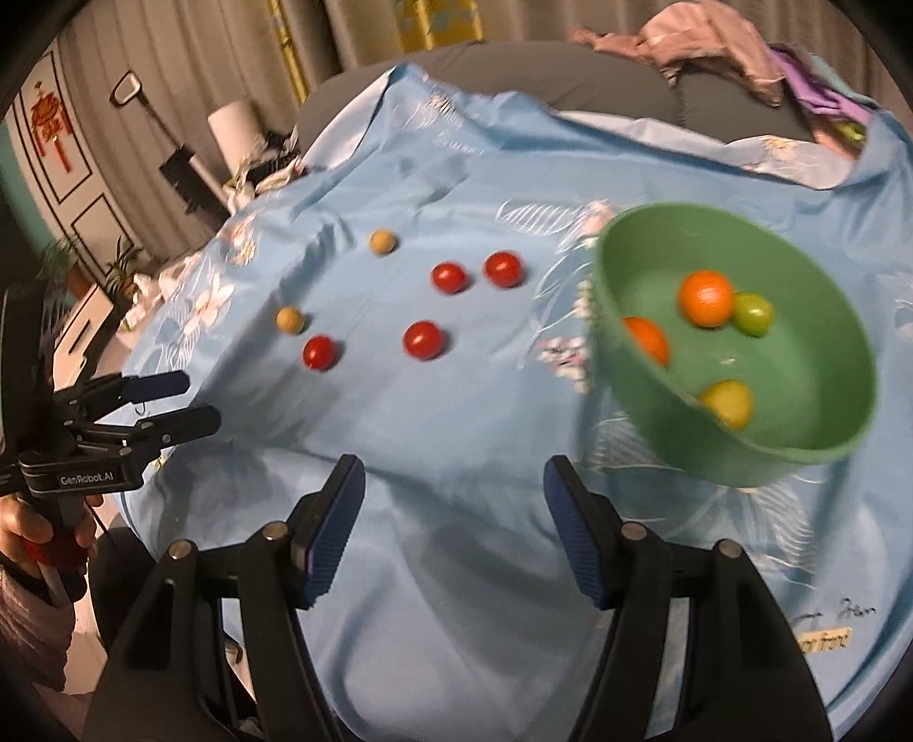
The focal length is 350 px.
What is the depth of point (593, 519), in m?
0.078
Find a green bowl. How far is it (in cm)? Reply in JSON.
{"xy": [742, 450], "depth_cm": 10.1}
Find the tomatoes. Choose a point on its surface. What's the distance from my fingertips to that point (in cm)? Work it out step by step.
Where the fingertips would meet: at (461, 470), depth ≈ 12.9 cm
Tomatoes: at (424, 341), depth ≈ 23.7 cm
Forward = object depth - fingertip depth = 23.7 - 12.9 = 10.8 cm
Right of the fingertips ≈ -2.4 cm
Down from the fingertips ≈ -5.9 cm
Straight-line distance = √(forward² + right² + down²) = √(10.8² + (-2.4)² + (-5.9)²) = 12.5 cm
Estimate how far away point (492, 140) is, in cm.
48.4
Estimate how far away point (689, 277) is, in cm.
21.3
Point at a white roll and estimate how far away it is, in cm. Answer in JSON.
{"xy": [230, 133], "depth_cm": 80.0}
